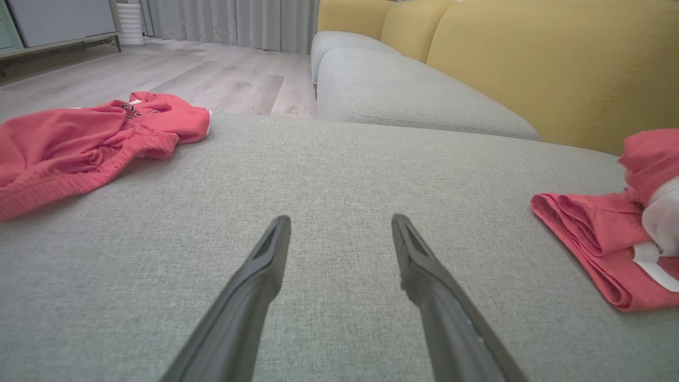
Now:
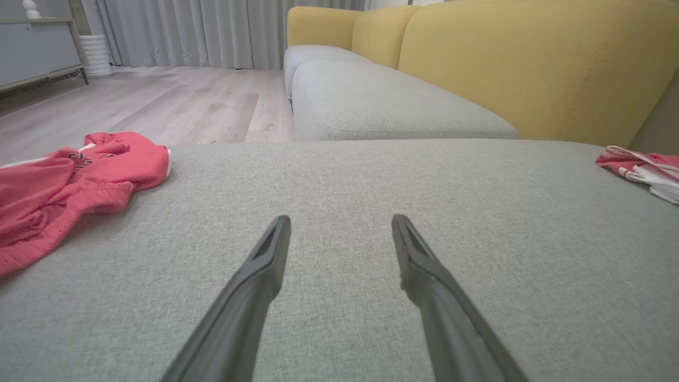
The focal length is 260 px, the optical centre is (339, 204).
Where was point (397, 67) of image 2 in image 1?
[425, 60]
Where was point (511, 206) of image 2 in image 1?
[520, 195]
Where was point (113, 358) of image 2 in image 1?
[164, 268]
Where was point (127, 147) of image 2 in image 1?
[169, 107]
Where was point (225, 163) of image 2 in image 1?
[258, 130]
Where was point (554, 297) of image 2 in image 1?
[549, 272]
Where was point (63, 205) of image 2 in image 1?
[117, 147]
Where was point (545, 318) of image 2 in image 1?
[537, 287]
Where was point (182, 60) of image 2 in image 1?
[212, 36]
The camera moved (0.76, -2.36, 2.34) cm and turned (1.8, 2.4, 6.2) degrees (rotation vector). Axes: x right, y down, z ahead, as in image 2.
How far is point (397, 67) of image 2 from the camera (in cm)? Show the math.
Same point in image 1: (425, 60)
Lens distortion: small
With the camera's turn undone = (425, 60) rotated by (-1.8, -2.4, -6.2) degrees = (397, 64)
Parallax in y = 64 - 67 = -3 px, too small to triangulate
Depth by eye ≈ 155.3 cm
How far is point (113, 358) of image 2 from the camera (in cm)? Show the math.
Same point in image 1: (164, 268)
Lens distortion: too large to triangulate
Depth by eye ≈ 12.8 cm
